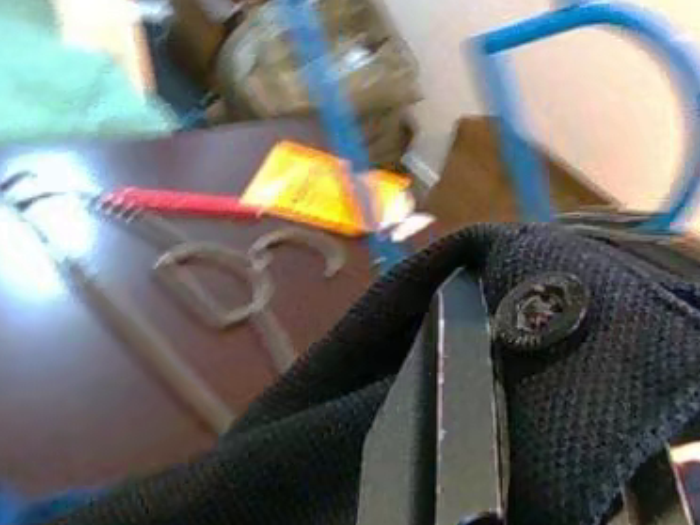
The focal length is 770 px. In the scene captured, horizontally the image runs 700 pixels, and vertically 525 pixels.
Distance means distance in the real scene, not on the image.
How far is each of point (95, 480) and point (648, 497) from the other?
14.47 inches

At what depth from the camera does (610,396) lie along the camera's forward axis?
6.9 cm

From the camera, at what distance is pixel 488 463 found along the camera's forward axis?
0.214ft

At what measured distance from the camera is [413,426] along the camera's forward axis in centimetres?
7.2

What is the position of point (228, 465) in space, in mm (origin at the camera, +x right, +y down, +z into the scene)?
(-16, 28, 110)

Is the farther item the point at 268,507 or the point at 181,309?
the point at 181,309

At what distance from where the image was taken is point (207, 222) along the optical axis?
617 mm

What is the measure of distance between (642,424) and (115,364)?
429 mm

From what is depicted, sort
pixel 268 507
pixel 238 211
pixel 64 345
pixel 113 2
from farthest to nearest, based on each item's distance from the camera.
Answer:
pixel 113 2 > pixel 238 211 > pixel 64 345 > pixel 268 507

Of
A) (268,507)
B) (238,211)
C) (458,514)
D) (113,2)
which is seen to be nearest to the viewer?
(458,514)

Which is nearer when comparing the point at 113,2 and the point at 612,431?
the point at 612,431

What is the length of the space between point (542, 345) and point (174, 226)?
0.545m

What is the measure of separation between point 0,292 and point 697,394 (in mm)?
480

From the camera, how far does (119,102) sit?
0.868m

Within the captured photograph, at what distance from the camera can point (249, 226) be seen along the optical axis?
632mm

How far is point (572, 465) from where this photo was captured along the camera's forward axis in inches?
2.60

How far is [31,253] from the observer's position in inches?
20.54

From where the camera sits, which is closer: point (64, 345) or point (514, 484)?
point (514, 484)

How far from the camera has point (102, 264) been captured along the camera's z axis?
53.5 cm

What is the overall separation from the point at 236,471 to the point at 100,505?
0.081 ft

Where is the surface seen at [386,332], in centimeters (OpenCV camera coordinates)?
(0.5, 1.0, 11.3)

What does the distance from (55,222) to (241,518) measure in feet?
1.622

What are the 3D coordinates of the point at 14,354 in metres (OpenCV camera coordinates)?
(-0.182, 0.049, 0.444)
